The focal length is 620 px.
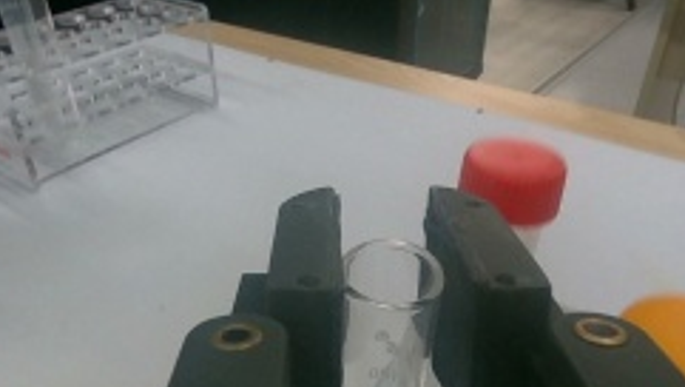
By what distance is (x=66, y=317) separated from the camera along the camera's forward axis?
0.277 meters

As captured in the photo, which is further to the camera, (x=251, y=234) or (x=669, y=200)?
(x=669, y=200)

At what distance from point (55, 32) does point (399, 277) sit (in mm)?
374

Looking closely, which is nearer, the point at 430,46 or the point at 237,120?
the point at 237,120

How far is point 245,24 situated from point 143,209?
133.6 cm

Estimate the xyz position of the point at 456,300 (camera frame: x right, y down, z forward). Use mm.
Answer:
(16, 15, 84)

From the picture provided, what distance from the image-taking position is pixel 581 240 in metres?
0.328

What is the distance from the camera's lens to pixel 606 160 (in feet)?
1.316

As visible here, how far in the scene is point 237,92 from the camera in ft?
1.634

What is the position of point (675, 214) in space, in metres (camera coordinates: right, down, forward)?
(0.187, 0.012, 0.348)

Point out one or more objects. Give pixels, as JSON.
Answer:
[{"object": "uncapped clear tube", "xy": [390, 320]}]

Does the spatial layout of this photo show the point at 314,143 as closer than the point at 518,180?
No

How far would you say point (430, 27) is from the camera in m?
1.794

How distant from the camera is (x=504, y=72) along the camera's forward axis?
7.964ft

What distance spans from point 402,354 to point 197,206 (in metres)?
0.286

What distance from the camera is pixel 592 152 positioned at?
41.1cm

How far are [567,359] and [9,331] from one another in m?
0.268

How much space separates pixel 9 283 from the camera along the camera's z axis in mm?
298
